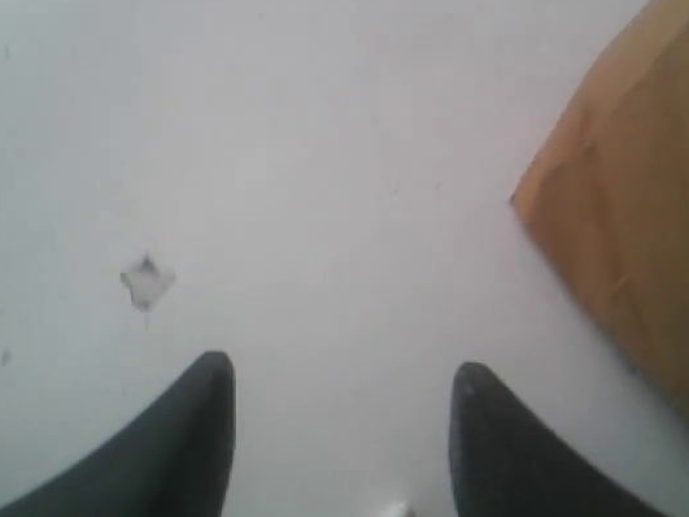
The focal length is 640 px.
<question>Roughly how far is the spot at pixel <310, 503> from the spot at pixel <614, 265> in the actual scene? Give it in centimetres. Leave out the unit.</question>
<answer>15.6</answer>
<question>I want to know how far the spot at pixel <563, 492> is from the camera. Give it in centimetres. Leave out the unit.</question>
<answer>7.8</answer>
<question>What depth would a depth sensor at the camera report for the spot at pixel <393, 113>? Give it in centimetres. Leave out the unit.</question>
<answer>31.1</answer>
<question>the spot at pixel <210, 81> vs the spot at pixel <310, 503>, which is further away</question>
<answer>spot at pixel <210, 81></answer>
<question>Which of the spot at pixel <614, 265> and the spot at pixel <264, 20> is at the front, depth-wise?</question>
<answer>spot at pixel <614, 265></answer>
